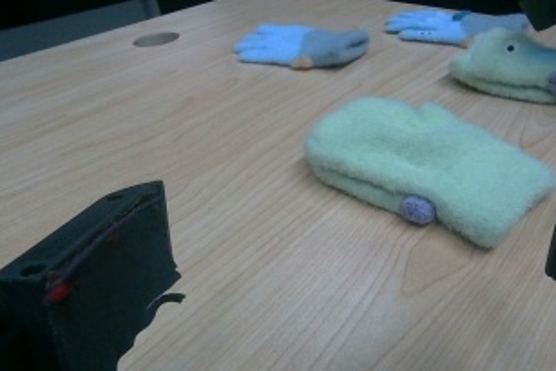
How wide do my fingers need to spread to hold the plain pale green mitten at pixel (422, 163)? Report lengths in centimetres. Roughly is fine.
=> 11 cm.
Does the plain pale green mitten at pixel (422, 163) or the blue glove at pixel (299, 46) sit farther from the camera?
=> The blue glove.
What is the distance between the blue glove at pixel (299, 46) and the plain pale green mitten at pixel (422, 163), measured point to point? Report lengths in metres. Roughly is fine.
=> 0.21 m.
